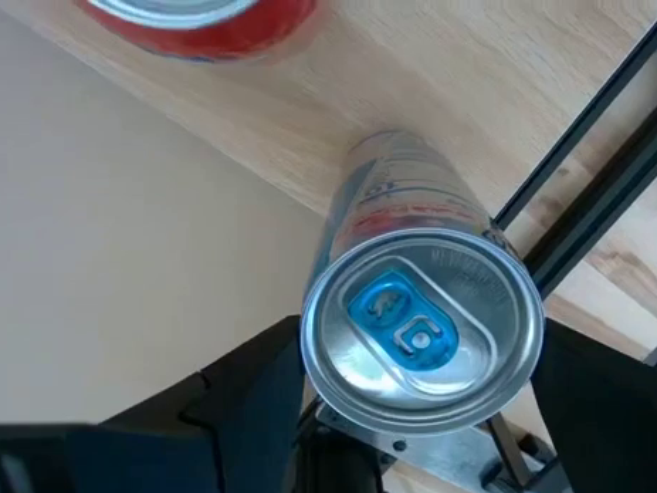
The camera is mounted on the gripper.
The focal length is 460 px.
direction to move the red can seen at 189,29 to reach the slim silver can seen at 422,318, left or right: right
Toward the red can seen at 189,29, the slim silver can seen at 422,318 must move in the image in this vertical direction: up.
